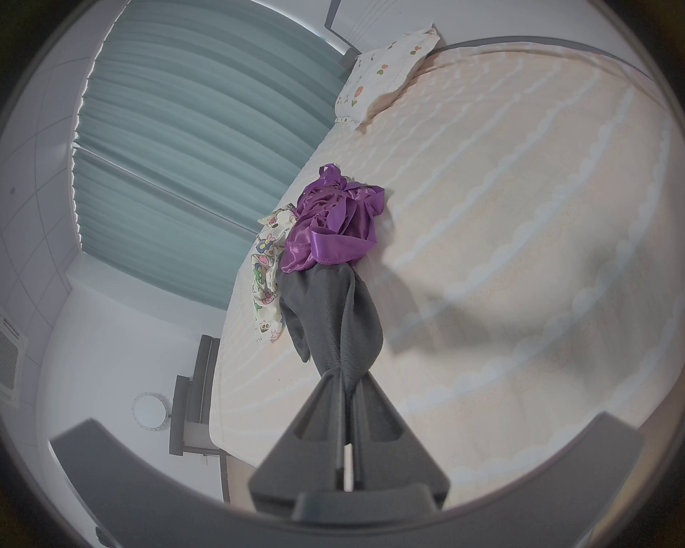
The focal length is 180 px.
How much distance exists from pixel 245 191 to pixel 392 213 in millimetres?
1664

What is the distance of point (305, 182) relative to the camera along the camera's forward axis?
82.5cm

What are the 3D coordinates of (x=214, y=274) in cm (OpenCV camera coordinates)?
(-162.8, 0.7, 209.4)

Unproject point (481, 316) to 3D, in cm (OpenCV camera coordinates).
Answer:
(12.1, 3.6, 13.4)

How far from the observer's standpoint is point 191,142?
40.58 inches

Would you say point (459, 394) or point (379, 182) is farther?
point (379, 182)

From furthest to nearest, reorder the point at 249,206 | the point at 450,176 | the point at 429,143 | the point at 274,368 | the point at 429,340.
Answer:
the point at 249,206, the point at 274,368, the point at 429,143, the point at 450,176, the point at 429,340

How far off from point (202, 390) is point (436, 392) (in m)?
2.774

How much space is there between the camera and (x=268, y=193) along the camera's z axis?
1.538 metres

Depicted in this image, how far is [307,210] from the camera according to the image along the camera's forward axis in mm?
336

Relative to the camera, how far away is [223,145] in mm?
1137

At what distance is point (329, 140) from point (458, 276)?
985mm

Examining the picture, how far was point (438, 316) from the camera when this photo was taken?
0.544 feet

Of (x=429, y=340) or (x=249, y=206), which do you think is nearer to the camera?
(x=429, y=340)

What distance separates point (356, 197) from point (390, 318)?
194 millimetres

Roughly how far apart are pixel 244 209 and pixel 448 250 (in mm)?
1853

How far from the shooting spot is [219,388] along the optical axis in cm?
79.5

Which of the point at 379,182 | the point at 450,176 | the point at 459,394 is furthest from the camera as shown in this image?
the point at 379,182

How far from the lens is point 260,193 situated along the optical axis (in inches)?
59.90

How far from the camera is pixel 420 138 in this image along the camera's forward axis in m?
0.278

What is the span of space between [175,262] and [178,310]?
78.1 centimetres

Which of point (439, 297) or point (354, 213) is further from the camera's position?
point (354, 213)

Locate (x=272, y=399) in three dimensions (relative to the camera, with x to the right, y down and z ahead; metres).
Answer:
(-0.155, 0.281, 0.352)
